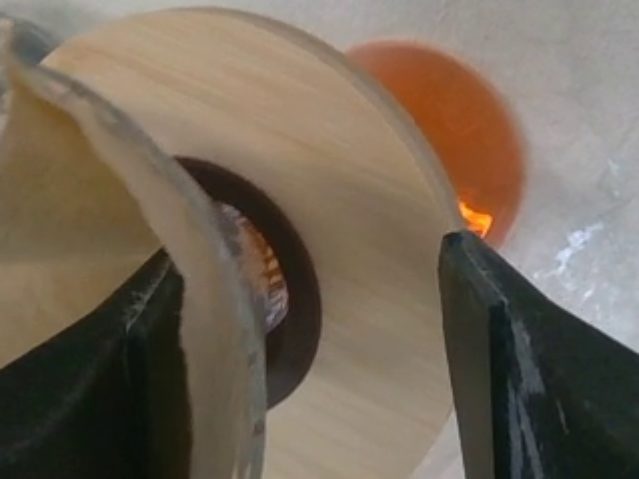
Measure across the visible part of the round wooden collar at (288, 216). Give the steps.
True size ≈ 10.4 cm
Edge pixels: (195, 10), (406, 477)
Size in the image = √((406 - 195)² + (477 - 10)²) = 512 px
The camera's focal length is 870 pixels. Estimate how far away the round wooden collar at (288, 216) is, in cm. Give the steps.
Depth = focal length × true size / size in the image = 870 × 10.4 / 512 = 17.7 cm
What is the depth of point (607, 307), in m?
0.298
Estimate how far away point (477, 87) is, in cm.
29.6
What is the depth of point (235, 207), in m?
0.175
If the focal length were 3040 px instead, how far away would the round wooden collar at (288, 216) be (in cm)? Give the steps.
Depth = focal length × true size / size in the image = 3040 × 10.4 / 512 = 61.8 cm
